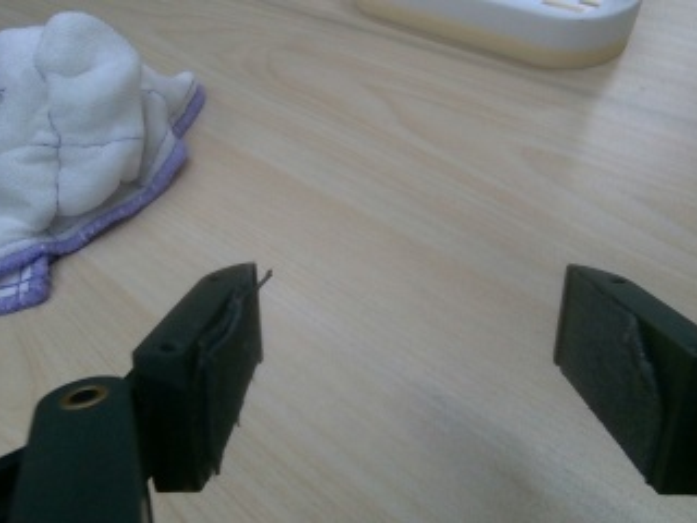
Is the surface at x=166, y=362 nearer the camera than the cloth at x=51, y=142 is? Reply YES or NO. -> YES.
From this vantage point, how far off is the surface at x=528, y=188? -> 185 mm.
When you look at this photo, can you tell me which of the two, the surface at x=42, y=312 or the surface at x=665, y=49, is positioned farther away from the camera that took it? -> The surface at x=665, y=49.
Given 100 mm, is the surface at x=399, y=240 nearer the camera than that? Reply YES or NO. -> NO.
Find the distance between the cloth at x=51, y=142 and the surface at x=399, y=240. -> 139 mm.
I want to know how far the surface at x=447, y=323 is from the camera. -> 155 mm.
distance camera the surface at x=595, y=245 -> 165 mm.
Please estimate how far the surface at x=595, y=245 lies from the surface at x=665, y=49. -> 135 mm.
